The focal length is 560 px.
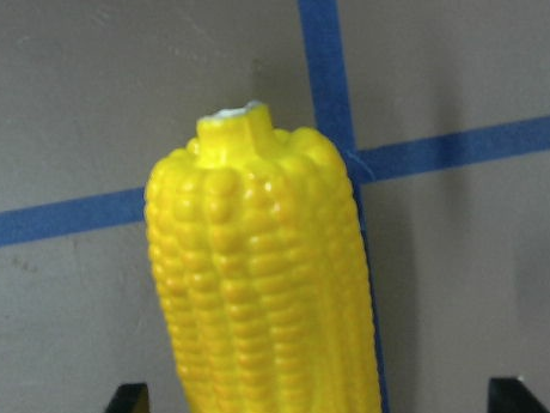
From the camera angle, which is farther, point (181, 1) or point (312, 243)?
point (181, 1)

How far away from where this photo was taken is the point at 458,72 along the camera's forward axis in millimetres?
150

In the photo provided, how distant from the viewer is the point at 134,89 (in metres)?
0.147

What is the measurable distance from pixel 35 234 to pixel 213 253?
70 mm

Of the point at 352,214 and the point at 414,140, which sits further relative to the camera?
the point at 414,140

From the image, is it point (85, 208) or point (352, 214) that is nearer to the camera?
point (352, 214)

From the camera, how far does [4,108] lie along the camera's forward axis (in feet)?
0.484

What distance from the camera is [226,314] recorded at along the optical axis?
0.120 metres

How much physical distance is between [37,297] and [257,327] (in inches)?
3.19

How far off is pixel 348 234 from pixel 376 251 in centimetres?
4.2

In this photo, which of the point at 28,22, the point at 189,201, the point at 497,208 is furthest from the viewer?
the point at 497,208

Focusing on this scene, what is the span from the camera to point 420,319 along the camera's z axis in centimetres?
17.3

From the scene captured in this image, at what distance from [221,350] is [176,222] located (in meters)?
0.030

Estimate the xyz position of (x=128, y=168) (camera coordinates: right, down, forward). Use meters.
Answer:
(-0.041, -0.011, 0.154)

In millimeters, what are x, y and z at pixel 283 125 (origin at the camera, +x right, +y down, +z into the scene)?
(2, -22, 152)

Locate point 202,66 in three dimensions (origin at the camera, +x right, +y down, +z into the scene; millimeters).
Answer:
(-19, -37, 146)

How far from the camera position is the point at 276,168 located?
117mm

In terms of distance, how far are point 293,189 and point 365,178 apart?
0.154 feet

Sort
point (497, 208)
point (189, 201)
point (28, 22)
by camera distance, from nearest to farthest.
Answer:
point (189, 201) < point (28, 22) < point (497, 208)

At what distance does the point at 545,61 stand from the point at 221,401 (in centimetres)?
12.2

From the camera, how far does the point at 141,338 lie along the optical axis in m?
0.171

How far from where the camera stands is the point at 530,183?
0.161m

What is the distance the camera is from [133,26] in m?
0.142
